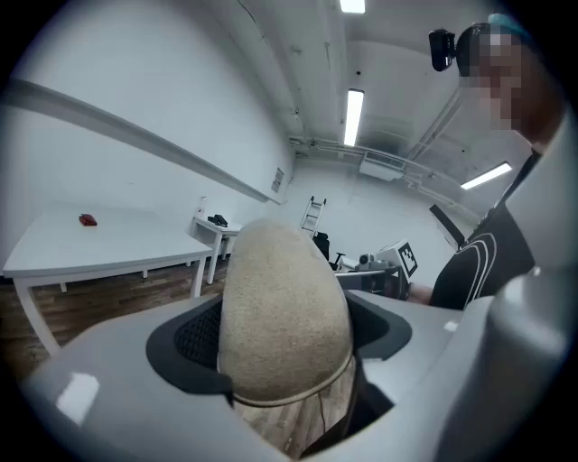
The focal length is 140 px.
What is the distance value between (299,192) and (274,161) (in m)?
1.214

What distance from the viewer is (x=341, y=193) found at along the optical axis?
133.02 inches

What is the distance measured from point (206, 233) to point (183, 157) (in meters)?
1.067

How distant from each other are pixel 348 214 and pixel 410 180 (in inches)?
69.78

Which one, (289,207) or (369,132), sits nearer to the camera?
(369,132)

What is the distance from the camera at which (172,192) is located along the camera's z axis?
3.994 ft

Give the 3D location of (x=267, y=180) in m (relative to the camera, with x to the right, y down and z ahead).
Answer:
(-0.432, -1.062, 2.757)

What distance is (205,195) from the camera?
5.433 ft

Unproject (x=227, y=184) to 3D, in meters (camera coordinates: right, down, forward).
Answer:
(-0.945, -0.709, 1.948)

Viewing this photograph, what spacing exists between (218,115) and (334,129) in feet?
7.457

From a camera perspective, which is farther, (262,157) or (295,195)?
(295,195)

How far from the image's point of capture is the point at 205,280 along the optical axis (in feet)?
5.161

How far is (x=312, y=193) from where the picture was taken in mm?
3585

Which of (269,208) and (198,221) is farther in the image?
(269,208)

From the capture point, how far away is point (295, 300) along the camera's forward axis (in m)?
0.062

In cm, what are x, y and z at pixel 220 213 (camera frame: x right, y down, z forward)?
(-106.2, -26.6, 201.0)

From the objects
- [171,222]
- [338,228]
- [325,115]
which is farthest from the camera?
[338,228]

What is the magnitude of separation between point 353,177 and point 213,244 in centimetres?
361.4

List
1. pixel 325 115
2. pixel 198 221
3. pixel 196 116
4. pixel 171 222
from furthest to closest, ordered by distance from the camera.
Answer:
pixel 325 115 > pixel 198 221 > pixel 171 222 > pixel 196 116

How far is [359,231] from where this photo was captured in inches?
125.61

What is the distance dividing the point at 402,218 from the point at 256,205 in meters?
3.618

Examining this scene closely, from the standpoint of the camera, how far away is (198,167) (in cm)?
141.3

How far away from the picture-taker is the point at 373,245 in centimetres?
307.6
